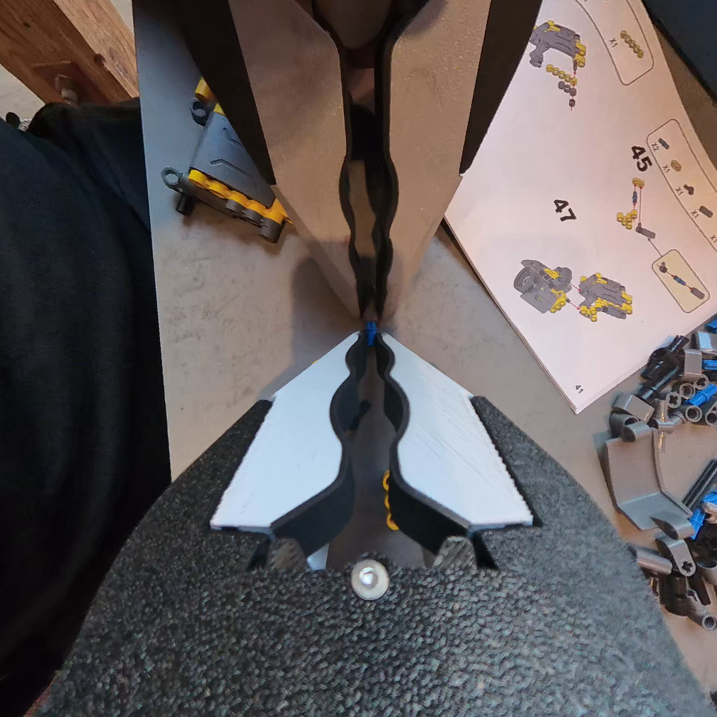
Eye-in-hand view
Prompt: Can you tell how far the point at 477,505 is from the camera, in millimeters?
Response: 65 mm

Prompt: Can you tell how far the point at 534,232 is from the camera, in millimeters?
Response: 156 mm

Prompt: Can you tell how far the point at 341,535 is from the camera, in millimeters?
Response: 147 mm

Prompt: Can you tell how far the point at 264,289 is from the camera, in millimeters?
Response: 158 mm

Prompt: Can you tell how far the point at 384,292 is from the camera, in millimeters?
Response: 135 mm

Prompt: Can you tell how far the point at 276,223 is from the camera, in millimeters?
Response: 151 mm

